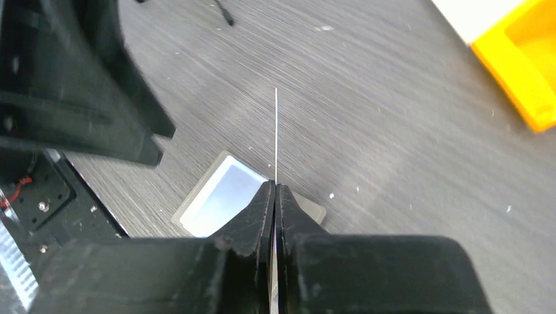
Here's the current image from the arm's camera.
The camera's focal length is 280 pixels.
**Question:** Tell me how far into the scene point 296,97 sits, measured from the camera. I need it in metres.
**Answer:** 0.365 metres

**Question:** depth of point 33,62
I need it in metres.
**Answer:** 0.139 metres

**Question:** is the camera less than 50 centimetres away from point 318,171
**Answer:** yes

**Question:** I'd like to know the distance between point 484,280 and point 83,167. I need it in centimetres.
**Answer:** 48.4 centimetres

